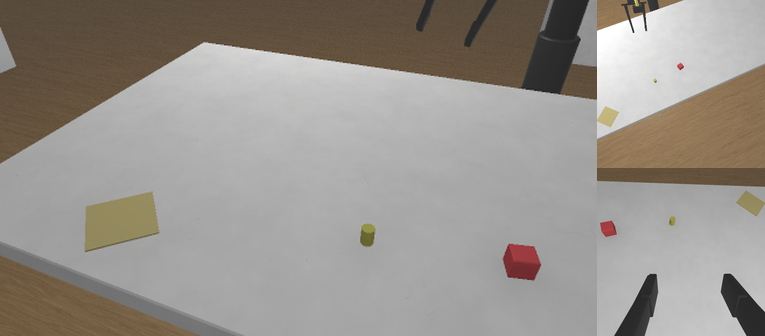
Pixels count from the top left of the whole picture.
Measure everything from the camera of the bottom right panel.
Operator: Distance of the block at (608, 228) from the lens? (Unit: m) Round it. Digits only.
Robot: 0.28
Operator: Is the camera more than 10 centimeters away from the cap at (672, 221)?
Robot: yes
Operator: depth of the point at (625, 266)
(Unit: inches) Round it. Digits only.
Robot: 11
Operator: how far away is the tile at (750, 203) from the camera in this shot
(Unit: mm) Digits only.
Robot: 433
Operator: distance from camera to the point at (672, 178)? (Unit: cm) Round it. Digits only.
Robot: 148
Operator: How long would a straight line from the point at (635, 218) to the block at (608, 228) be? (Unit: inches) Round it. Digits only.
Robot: 3
